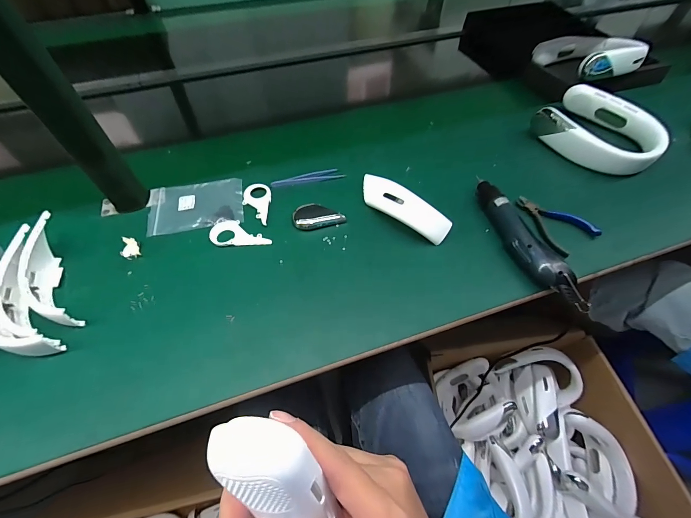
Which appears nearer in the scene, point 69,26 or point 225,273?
point 225,273

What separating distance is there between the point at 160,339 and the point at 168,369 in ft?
0.14

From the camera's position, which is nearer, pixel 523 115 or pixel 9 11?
pixel 9 11

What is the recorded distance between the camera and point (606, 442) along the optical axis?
2.814 feet

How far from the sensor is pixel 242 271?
46.4 centimetres

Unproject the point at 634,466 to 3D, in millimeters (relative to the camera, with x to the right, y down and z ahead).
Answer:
(767, 551, 837)

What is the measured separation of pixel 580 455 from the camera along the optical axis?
3.068ft

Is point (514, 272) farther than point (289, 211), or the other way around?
point (289, 211)

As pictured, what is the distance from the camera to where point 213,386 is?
1.305 feet

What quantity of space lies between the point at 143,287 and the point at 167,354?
0.10 m

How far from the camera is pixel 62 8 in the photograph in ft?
3.36

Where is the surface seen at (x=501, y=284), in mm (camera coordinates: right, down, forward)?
(218, 35, 441)

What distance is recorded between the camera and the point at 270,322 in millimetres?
431

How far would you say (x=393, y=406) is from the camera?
1.632 ft

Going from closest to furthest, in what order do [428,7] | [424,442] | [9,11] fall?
[9,11]
[424,442]
[428,7]

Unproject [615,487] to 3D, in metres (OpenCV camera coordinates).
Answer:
(0.692, 0.587, 0.810)

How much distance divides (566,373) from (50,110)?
1261mm

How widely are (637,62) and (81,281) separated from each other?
113.2 cm

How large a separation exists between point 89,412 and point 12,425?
2.89 inches

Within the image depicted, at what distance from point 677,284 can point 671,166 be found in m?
0.26

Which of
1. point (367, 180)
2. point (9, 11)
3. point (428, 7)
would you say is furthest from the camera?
point (428, 7)

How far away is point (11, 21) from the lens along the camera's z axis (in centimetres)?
33.0

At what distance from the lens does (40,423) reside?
14.33 inches
